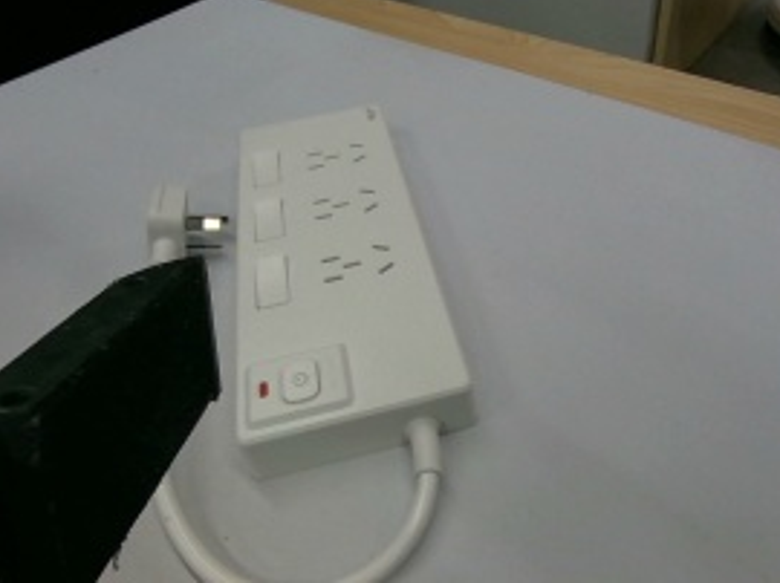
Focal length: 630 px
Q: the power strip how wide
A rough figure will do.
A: 8 cm
